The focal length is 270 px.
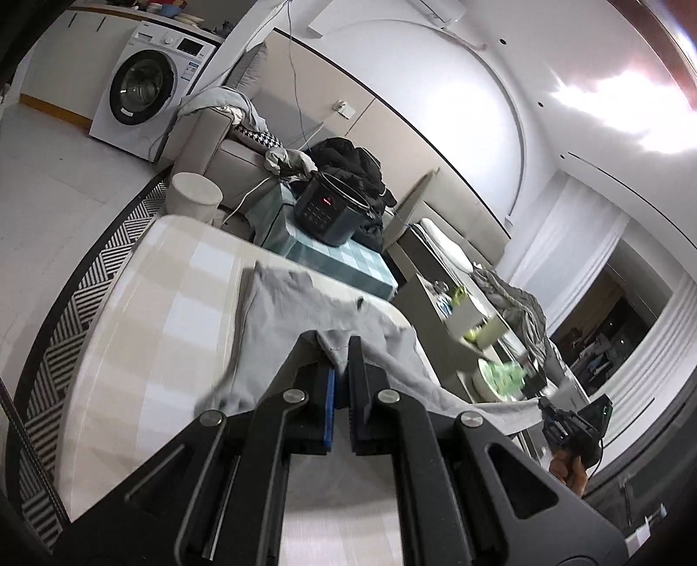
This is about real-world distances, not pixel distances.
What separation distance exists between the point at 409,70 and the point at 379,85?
391mm

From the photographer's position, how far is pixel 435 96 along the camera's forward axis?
7.696 feet

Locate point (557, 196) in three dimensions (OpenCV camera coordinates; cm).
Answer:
(349.7, -127.2, 316.7)

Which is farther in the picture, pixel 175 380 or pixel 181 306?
pixel 181 306

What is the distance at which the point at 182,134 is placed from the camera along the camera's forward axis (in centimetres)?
125.6

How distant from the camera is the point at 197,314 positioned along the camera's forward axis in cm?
36.3

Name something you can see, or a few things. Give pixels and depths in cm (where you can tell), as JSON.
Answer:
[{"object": "grey shirt", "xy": [279, 322], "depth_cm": 46.7}, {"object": "beige checked cloth", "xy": [144, 348], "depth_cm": 26.2}, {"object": "dark cooker", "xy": [331, 209], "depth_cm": 102.5}, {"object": "washing machine", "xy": [148, 83]}, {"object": "striped rug", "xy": [52, 340]}]

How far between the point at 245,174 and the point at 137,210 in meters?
0.671

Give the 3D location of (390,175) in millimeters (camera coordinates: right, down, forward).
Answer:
(535, -1114, 2824)

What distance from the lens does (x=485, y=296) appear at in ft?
9.050

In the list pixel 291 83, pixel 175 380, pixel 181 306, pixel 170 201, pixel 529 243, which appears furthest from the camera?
pixel 529 243

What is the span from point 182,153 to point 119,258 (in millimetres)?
783

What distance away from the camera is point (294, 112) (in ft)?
6.408

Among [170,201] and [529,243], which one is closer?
[170,201]

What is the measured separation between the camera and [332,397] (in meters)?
0.083

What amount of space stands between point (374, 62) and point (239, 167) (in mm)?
1830

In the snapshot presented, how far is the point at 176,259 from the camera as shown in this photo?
40.9 cm

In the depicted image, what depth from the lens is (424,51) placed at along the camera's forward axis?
1984mm
